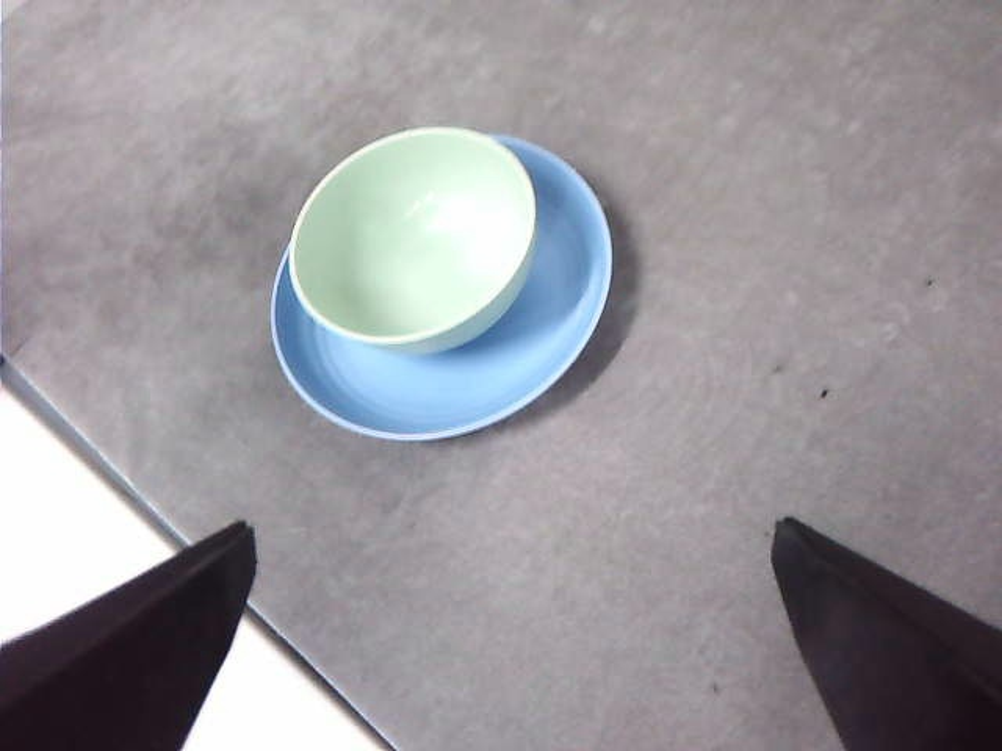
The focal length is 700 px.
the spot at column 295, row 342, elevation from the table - 2.3 cm
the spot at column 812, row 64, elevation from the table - 0.0 cm
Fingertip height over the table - 22.5 cm
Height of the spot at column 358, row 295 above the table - 2.7 cm
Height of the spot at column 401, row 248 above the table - 1.6 cm
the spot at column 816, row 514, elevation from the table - 0.0 cm
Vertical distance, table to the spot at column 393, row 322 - 1.9 cm
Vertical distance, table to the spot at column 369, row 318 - 2.8 cm
